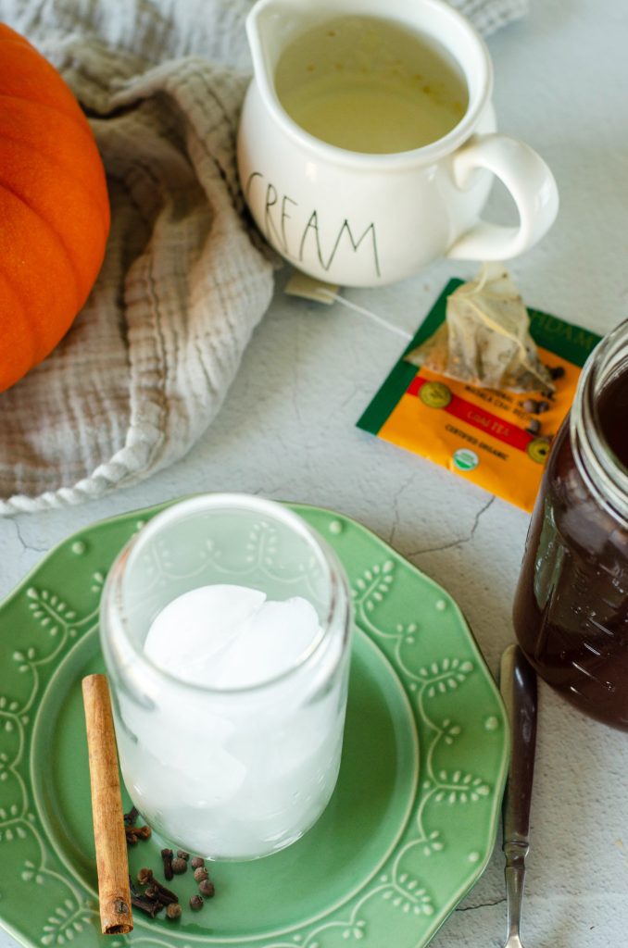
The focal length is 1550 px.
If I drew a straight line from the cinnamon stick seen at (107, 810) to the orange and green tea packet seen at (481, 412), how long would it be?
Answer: around 21.8 centimeters
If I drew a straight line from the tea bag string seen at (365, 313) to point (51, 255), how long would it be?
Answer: around 13.7 centimeters
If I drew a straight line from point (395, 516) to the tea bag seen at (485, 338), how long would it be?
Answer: around 7.9 centimeters
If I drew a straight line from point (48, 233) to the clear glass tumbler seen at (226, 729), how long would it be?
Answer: around 20.6 centimeters
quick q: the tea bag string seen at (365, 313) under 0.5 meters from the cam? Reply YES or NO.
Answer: NO
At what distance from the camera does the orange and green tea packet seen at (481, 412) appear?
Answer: around 60.1 centimeters
